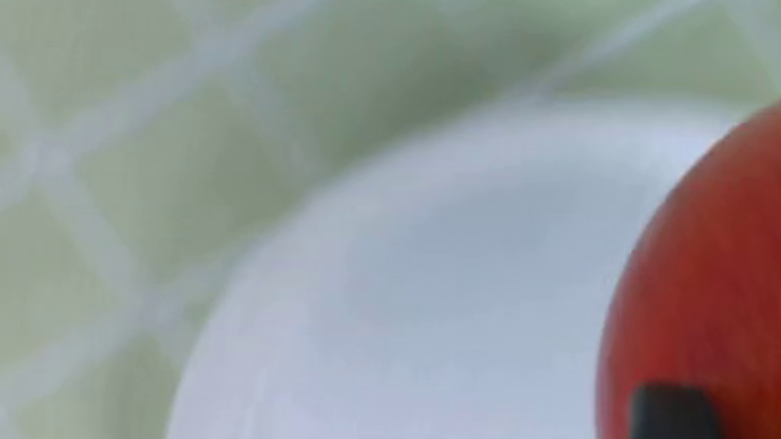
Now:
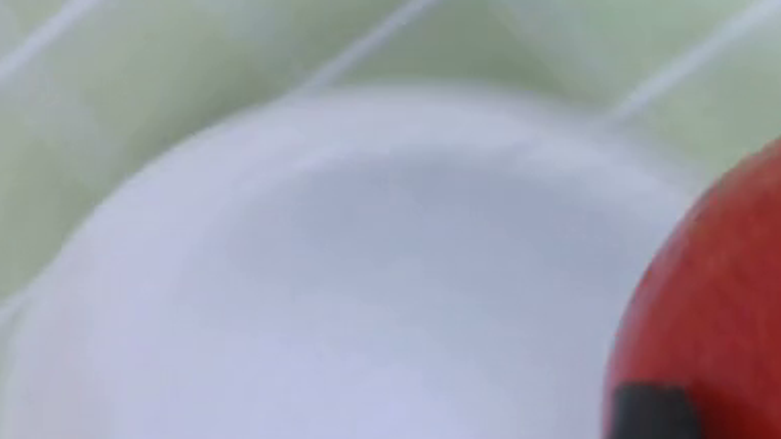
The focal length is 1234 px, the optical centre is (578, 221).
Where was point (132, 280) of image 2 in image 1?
[332, 255]
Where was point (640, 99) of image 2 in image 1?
out of view
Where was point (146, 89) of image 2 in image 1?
[354, 64]
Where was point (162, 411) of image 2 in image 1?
[337, 388]
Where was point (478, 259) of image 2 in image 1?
hidden
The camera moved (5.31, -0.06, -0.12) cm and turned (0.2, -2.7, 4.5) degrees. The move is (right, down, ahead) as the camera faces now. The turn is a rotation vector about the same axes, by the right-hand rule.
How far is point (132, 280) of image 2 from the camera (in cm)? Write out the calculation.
Same point in image 1: (332, 255)
Lens distortion: small
Without the rotation = (332, 255) rotated by (-0.2, 2.7, -4.5) degrees = (395, 276)
Disparity in x = 395 - 132 = 263 px
Pixels from centre = 395 - 578 = -183 px
Depth = (focal length * move right - pixels from centre * move ahead) / disparity = (1234 * 5.31 - (-183) * (-0.12)) / 263 = (6552.54 - 21.96) / 263 = 6530.58 / 263 = 24.8 cm
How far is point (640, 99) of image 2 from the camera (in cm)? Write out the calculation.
Same point in image 1: out of view, so can't triangulate
Depth: about 24.0 cm
